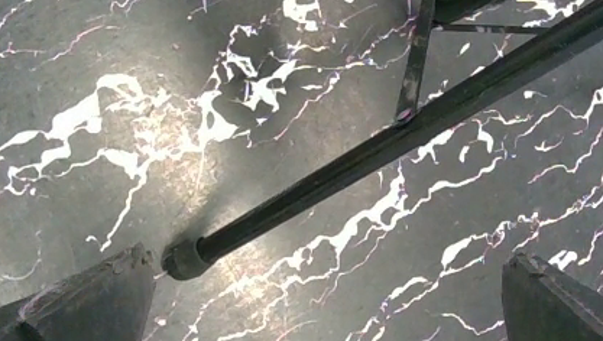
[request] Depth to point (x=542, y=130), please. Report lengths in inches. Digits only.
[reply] 16.9
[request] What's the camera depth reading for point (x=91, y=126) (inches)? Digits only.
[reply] 13.0
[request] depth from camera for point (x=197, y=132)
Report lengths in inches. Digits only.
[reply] 13.7
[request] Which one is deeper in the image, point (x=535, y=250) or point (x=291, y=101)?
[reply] point (x=535, y=250)
